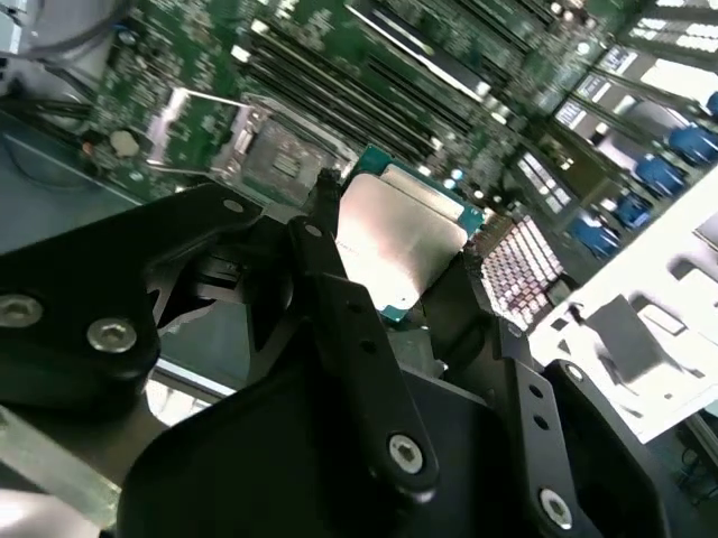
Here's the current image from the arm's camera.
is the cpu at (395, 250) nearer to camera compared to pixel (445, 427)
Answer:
no
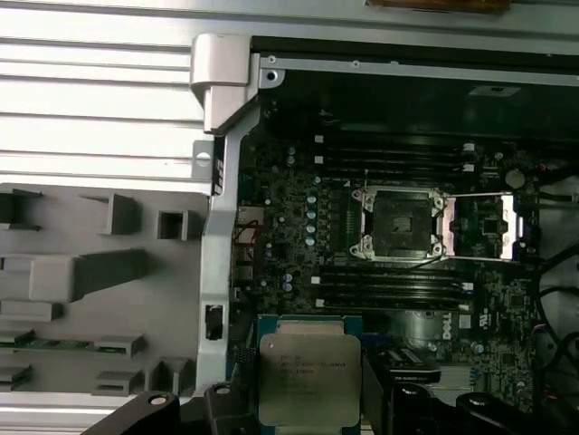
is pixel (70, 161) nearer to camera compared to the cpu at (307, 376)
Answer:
no
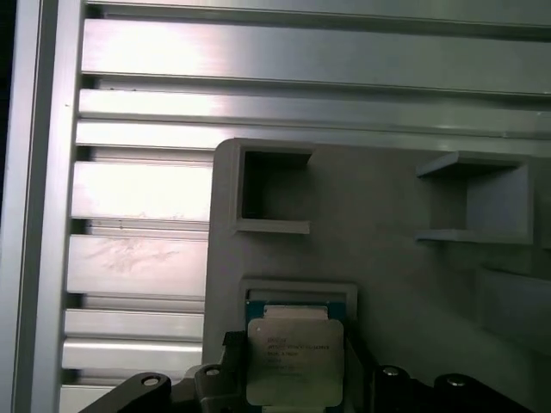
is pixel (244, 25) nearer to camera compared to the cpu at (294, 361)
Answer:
no
